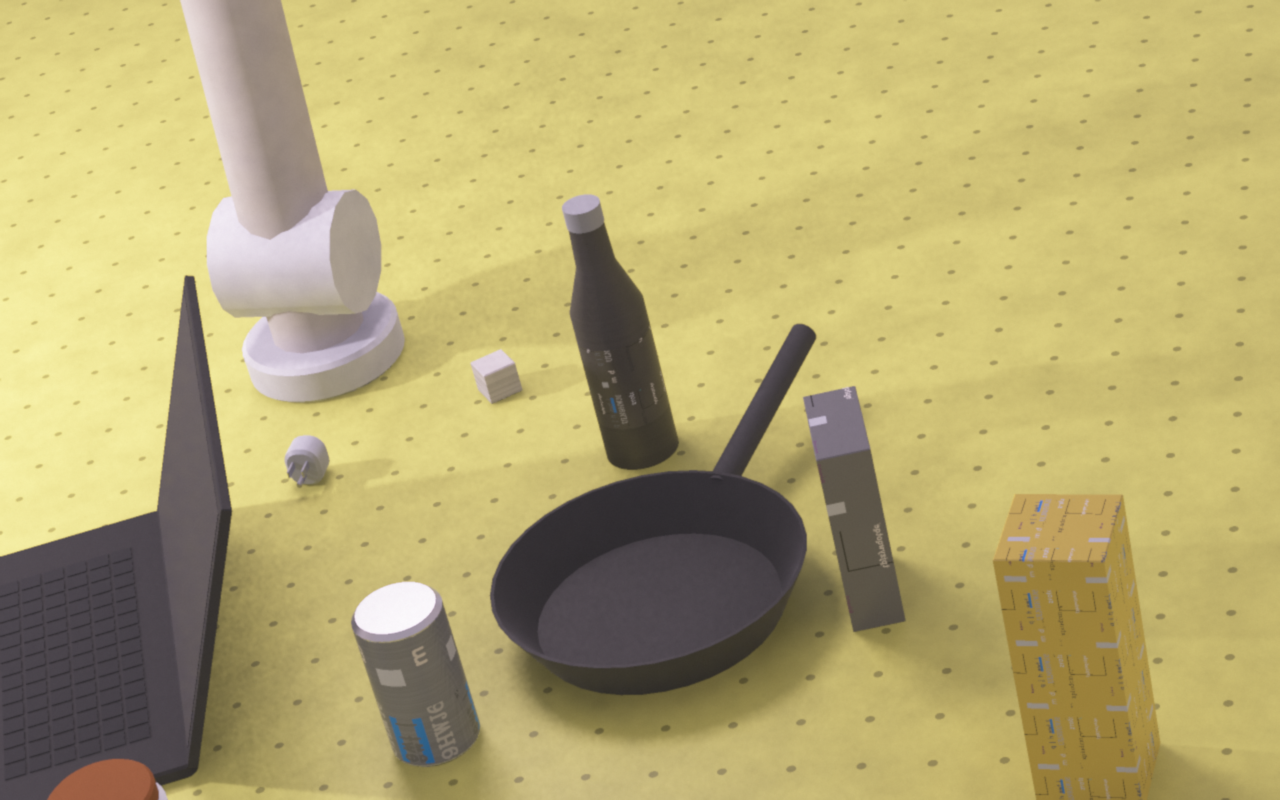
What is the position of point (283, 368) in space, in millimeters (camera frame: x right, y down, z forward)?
(-309, -27, 2563)

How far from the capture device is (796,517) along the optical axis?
7.211 feet

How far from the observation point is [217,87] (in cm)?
246.5

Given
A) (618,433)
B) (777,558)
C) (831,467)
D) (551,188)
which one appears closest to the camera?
(831,467)

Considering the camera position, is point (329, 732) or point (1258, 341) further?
point (1258, 341)

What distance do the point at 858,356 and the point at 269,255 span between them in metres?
0.509

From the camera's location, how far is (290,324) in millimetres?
2564

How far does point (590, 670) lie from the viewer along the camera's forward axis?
6.900 feet

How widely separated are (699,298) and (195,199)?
2.063 feet

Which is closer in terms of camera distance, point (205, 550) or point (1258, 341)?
point (205, 550)

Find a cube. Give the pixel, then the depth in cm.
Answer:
(496,376), 249.8 cm

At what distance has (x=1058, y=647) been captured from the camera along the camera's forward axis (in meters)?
1.857

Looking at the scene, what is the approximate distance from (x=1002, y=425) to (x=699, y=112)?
2.208 feet

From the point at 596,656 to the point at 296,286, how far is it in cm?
51.9

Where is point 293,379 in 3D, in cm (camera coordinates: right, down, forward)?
(-30.0, -1.8, 255.9)

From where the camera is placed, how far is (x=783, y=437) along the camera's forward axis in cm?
237.3

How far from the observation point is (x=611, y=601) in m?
2.229

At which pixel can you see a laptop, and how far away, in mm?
[122,613], 2338 mm

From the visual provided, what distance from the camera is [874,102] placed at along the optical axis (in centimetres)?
282.1
